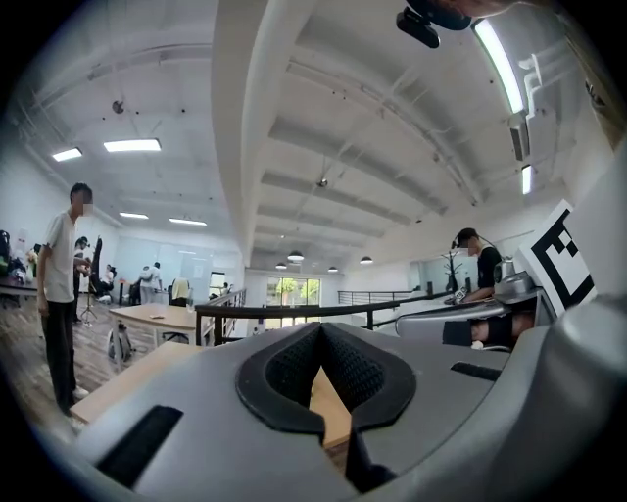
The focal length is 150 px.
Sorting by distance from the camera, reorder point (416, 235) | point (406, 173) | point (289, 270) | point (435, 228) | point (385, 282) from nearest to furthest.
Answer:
point (406, 173), point (435, 228), point (416, 235), point (385, 282), point (289, 270)

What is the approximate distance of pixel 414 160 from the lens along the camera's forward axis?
244.0 centimetres

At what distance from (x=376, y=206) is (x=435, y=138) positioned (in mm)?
2859

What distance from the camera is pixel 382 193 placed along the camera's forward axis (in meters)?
3.825

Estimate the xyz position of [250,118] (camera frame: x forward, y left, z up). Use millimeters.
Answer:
(867, 512, 1027)

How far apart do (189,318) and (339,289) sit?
20.972 ft

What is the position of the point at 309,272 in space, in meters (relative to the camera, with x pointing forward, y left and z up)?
(6.893, 0.337, -1.035)

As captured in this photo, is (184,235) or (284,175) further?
(184,235)

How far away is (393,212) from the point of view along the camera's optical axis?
4.781 metres

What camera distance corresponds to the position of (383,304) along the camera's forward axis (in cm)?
150.3

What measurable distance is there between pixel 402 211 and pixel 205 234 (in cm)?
725.3

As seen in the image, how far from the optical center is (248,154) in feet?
4.163

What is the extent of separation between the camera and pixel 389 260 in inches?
230.08

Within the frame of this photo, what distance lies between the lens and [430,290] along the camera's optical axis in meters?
4.283

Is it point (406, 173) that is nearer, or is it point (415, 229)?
point (406, 173)

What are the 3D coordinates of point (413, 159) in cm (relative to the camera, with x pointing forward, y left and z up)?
(243.0, -199.7, 186.1)

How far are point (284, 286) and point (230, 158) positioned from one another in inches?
238.19

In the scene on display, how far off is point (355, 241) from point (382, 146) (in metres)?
4.903

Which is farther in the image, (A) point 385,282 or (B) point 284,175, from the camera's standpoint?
(A) point 385,282

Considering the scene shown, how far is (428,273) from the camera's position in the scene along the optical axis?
5136 millimetres

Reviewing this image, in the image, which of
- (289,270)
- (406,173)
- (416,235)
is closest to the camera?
(406,173)

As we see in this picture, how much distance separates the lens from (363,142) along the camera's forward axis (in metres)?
2.264

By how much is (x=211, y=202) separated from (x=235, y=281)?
299.6cm
